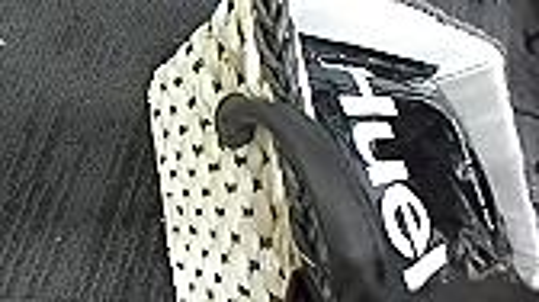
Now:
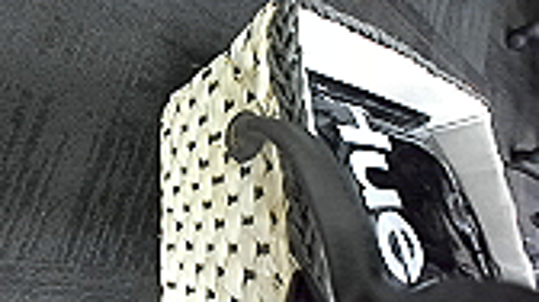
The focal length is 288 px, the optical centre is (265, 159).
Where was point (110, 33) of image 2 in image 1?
[133, 33]
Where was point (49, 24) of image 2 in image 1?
[67, 22]
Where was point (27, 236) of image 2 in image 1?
[38, 267]
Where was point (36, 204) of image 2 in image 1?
[50, 228]
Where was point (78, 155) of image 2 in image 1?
[98, 169]
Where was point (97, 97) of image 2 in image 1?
[120, 103]
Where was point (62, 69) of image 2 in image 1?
[81, 71]
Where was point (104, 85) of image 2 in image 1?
[127, 89]
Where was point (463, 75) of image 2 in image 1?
hidden
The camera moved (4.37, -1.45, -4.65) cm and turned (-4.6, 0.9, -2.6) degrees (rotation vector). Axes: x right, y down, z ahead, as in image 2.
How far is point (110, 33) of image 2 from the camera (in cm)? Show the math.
In image 1: (133, 33)
Lens distortion: small
Corrected for the turn = (133, 33) rotated by (4.6, -0.9, 2.6) degrees = (129, -3)
Shift in y = -3 - 33 = -36 px
Pixels from centre = -3 - 159 = -162 px
Depth = (focal length * move down - pixels from centre * move ahead) / shift = (288 * (-1.45) - (-162) * (-4.65)) / (-36) = (-417.6 - 753.3) / (-36) = -1170.9 / (-36) = 32.5 cm
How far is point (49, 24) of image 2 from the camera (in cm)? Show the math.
In image 1: (67, 22)
Lens distortion: small
Corrected for the turn = (67, 22) rotated by (4.6, -0.9, 2.6) degrees = (59, -19)
Shift in y = -19 - 24 = -43 px
Pixels from centre = -19 - 159 = -178 px
Depth = (focal length * move down - pixels from centre * move ahead) / shift = (288 * (-1.45) - (-178) * (-4.65)) / (-43) = (-417.6 - 827.7) / (-43) = -1245.3 / (-43) = 29.0 cm
